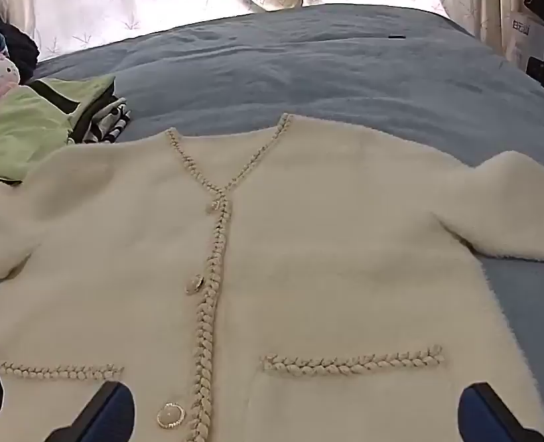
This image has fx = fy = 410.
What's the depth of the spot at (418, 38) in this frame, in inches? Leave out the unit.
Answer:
34.3
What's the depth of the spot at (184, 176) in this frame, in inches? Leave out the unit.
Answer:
20.4
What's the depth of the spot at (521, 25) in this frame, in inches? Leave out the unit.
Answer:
41.8
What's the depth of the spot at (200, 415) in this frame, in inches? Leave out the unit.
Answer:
9.8
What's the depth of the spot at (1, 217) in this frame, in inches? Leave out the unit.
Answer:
17.4
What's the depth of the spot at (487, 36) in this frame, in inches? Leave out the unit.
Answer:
45.5
